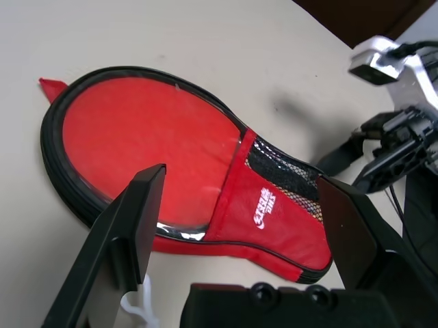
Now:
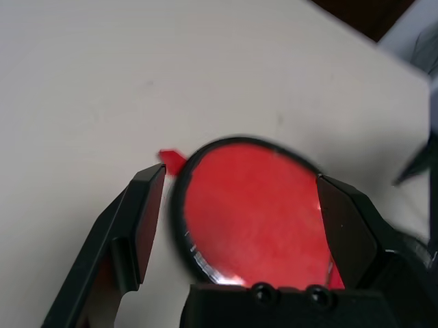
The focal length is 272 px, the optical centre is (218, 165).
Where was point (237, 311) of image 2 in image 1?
on the gripper
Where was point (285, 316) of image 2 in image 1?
on the gripper
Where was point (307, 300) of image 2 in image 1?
on the gripper
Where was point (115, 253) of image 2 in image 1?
on the gripper
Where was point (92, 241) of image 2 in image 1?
on the gripper
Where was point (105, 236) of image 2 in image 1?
on the gripper
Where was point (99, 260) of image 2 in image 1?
on the gripper
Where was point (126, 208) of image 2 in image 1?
on the gripper
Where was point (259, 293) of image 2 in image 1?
on the gripper
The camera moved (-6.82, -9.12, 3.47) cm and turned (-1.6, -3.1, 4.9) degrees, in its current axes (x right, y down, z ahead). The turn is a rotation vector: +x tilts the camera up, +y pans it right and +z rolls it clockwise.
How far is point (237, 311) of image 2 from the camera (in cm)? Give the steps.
Same point in image 1: it moves with the camera, so can't triangulate
Depth ≈ 5.7 cm
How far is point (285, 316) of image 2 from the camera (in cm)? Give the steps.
Same point in image 1: it moves with the camera, so can't triangulate
Depth ≈ 5.6 cm
